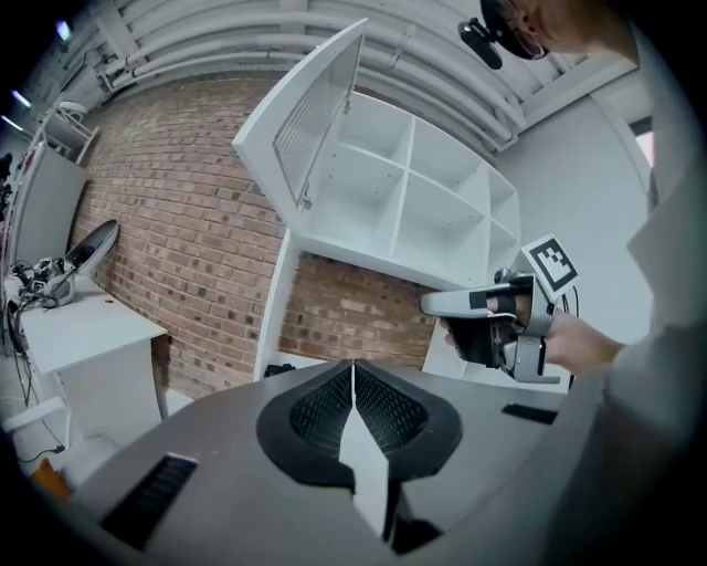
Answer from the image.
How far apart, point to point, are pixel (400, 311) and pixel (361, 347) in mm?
266
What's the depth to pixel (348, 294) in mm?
761
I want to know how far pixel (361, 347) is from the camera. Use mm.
778
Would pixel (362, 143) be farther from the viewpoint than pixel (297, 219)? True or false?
True.
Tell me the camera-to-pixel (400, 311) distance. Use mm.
820
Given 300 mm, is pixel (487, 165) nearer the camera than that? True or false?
False.
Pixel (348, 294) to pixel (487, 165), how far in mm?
951
